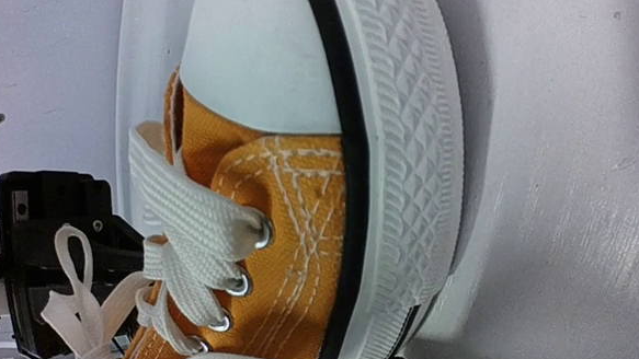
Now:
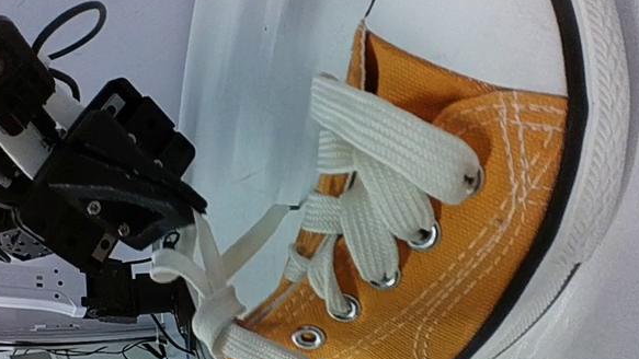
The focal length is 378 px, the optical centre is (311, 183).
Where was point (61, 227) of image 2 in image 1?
moved
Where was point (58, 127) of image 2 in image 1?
moved
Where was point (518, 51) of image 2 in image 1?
[280, 89]
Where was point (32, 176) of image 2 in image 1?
moved
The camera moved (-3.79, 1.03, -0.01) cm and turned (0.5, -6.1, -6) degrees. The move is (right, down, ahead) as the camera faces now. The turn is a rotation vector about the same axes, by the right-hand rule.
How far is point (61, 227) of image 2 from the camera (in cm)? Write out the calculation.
In image 1: it moved, so can't triangulate
Depth by eye ≈ 16.2 cm
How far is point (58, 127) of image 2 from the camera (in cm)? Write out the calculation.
In image 1: it moved, so can't triangulate
Depth by eye ≈ 15.7 cm
